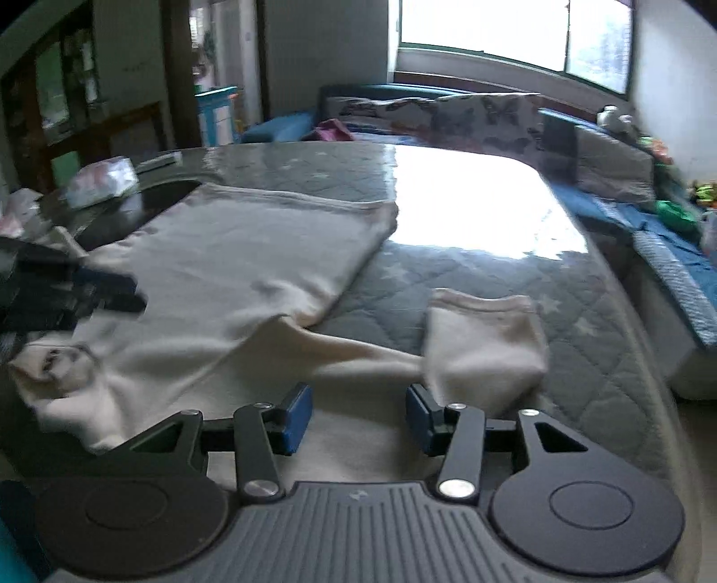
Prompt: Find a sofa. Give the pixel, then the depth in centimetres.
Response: <448, 117>, 155 cm

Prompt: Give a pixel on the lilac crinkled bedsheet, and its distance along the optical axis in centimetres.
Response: The camera can't see the lilac crinkled bedsheet from here.

